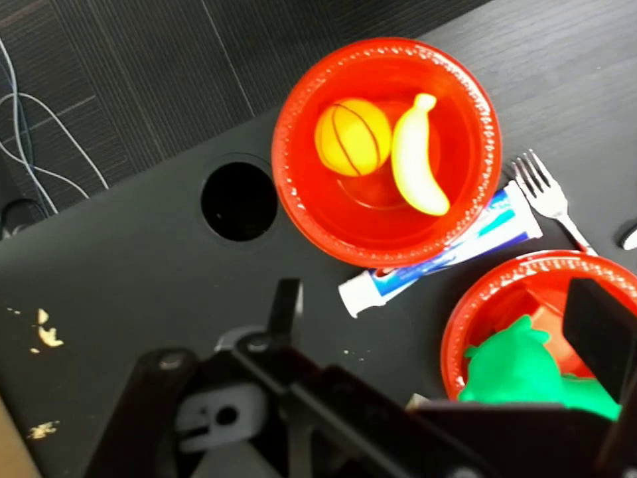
<question>In the actual world, the blue-and-white tube near (x=492, y=232) is how far from the yellow banana near (x=417, y=159)?</question>
<answer>9.2 centimeters.</answer>
<question>Give an estimate of the distance between the silver-tined fork near (x=545, y=196) and the point at (x=129, y=257).</question>
<answer>37.6 centimeters.</answer>
<question>what depth is the yellow banana near (x=417, y=159) at</question>
<answer>37.0 centimeters.</answer>
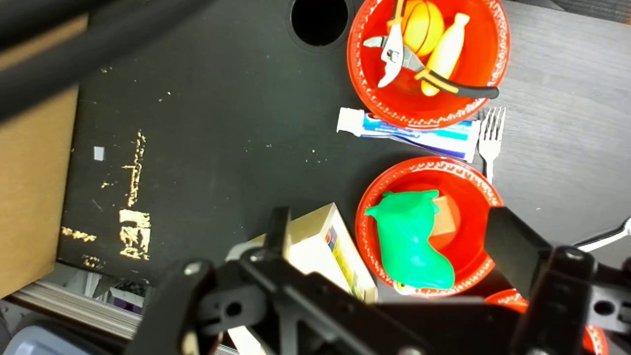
<question>In the actual world, the pliers near (x=393, y=53) is how far from the green toy near (x=406, y=242)?</question>
<answer>20.6 centimeters.</answer>
<question>Give an estimate of the distance between the toothpaste tube near (x=419, y=133) and the round red bowl near (x=476, y=39).</question>
<answer>12.2 centimeters.</answer>
<question>what depth is the point at (x=467, y=277) at</question>
<answer>43.8 centimeters.</answer>
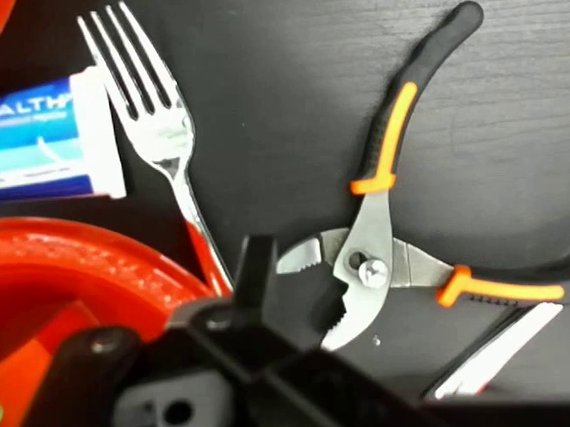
<question>In the actual world, the point at (x=49, y=380) is how far from the pliers near (x=375, y=253)?</question>
<answer>16.8 centimeters.</answer>
<question>Give an estimate of the distance between the point at (x=90, y=20) and the point at (x=402, y=77).</question>
<answer>12.7 centimeters.</answer>
<question>what depth is the point at (x=402, y=77) at</question>
<answer>24.7 centimeters.</answer>
